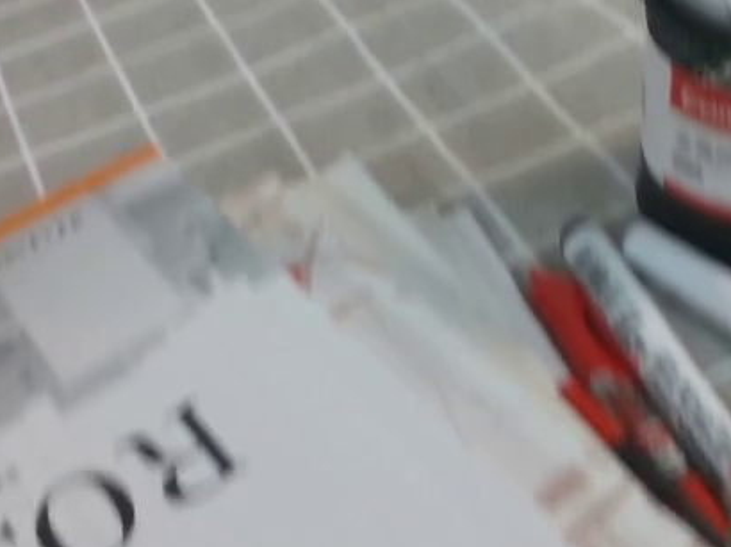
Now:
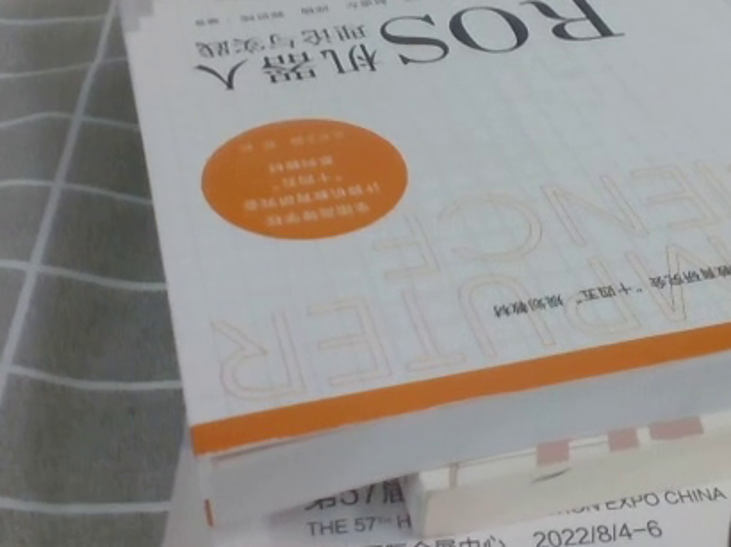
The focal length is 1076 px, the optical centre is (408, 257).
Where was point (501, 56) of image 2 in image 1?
out of view
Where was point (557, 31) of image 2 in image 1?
[168, 486]
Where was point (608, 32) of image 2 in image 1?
[229, 462]
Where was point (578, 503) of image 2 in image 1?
out of view
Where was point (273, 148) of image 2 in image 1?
out of view
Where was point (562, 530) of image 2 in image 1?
out of view
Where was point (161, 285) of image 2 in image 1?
out of view
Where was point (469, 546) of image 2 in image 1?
out of view
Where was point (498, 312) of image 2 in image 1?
out of view
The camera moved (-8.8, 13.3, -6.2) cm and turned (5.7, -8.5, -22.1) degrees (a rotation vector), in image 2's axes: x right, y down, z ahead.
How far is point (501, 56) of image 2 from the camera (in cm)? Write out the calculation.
In image 1: out of view, so can't triangulate
Depth ≈ 31.8 cm
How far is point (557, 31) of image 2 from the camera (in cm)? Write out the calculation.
In image 1: (168, 486)
Lens distortion: small
Corrected for the turn = (168, 486) rotated by (-5.7, 8.5, 22.1) degrees = (236, 513)
Disparity in y = 513 - 31 = 482 px
Pixels from centre = 513 - 257 = 256 px
Depth = (focal length * move down - pixels from centre * move ahead) / disparity = (1076 * 13.3 - 256 * (-6.2)) / 482 = (14310.8 - (-1587.2)) / 482 = 15898 / 482 = 33.0 cm
